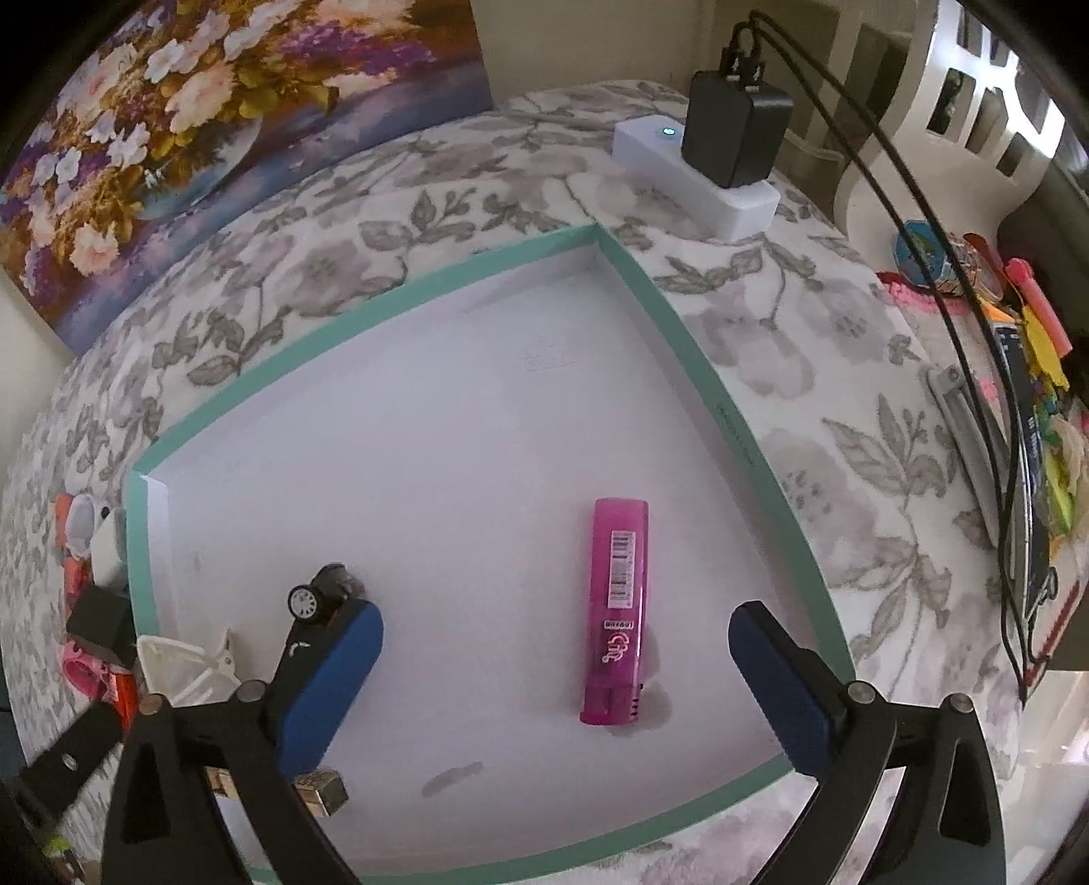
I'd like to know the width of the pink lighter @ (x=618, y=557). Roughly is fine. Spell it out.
Two centimetres.
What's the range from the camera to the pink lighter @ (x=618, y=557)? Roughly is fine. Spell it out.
Fourteen centimetres.
